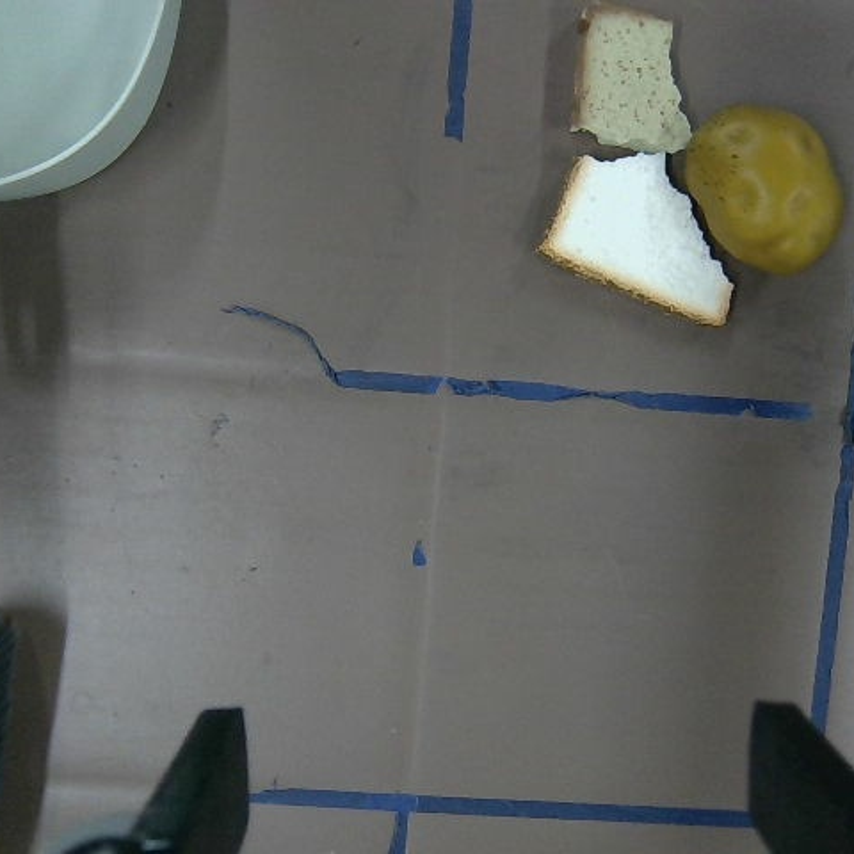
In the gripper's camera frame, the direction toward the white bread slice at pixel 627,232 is up.
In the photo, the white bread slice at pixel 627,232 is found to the right of the gripper.
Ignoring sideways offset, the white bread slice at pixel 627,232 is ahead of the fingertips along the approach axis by 0.299 m.
